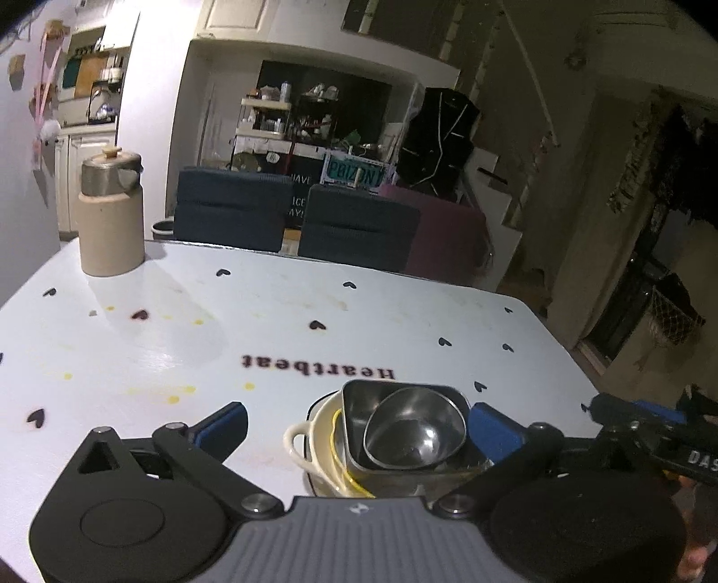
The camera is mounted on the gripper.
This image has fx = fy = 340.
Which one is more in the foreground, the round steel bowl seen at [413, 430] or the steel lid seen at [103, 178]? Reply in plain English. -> The round steel bowl is closer to the camera.
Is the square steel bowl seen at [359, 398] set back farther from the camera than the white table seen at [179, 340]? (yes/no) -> No.
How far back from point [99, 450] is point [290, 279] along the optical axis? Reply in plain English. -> Around 57.8 cm, I think.
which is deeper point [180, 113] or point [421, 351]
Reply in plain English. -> Point [180, 113] lies farther out.
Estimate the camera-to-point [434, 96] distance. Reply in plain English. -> Depth: 167.2 cm.
